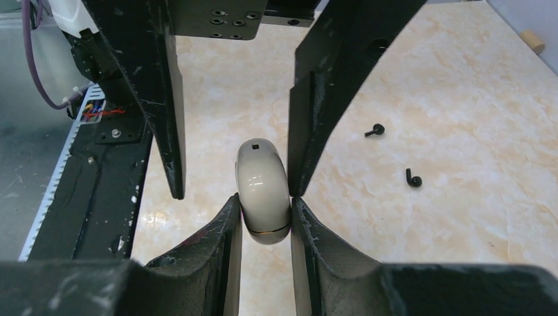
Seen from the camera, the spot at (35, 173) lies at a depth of 16.7 inches.
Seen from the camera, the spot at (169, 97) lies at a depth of 4.1 inches.
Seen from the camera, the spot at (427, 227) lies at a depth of 14.7 inches.
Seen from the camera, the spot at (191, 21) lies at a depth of 5.1 inches.
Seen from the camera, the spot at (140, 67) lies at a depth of 3.7 inches.
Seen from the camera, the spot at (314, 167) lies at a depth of 5.3 inches.
